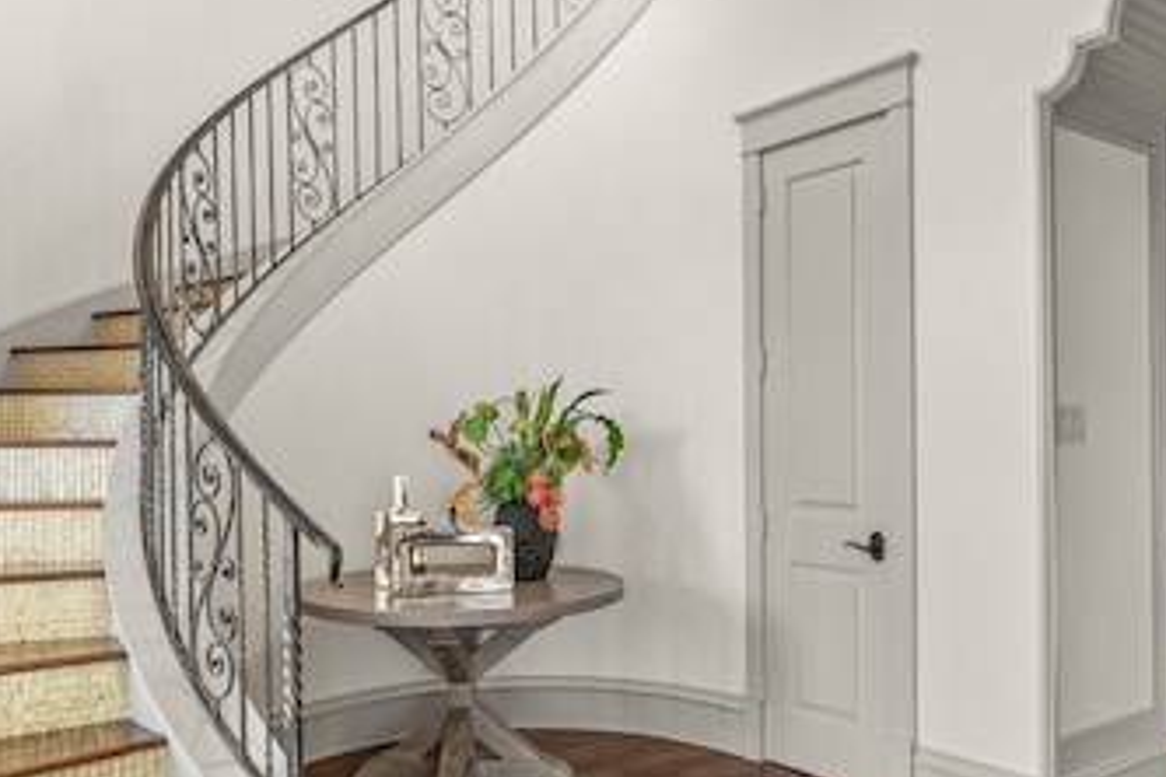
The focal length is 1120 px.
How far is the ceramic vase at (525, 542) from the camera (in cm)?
396.7
